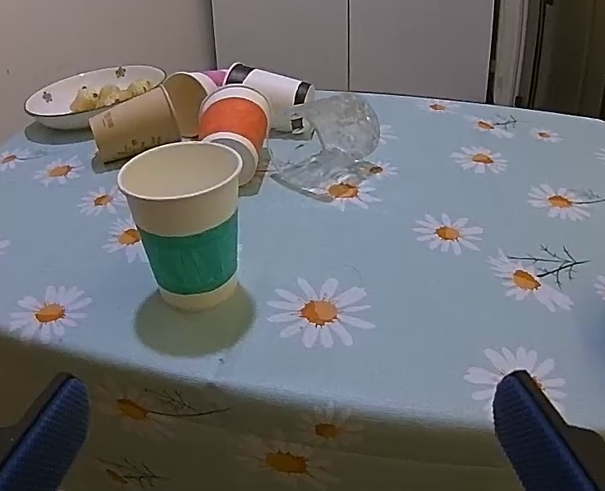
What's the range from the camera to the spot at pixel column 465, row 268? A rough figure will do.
14 in
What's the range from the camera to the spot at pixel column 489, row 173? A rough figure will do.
18 in
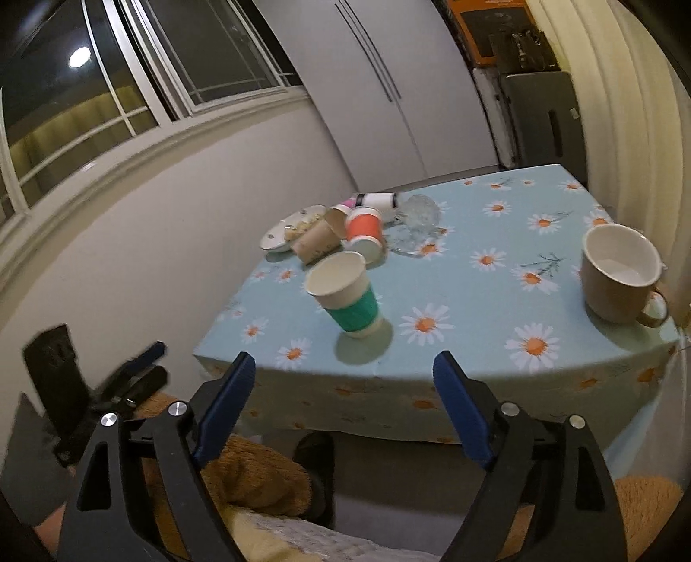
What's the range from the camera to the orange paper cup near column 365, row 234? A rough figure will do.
17 in
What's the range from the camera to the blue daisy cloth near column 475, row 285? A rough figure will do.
12 in
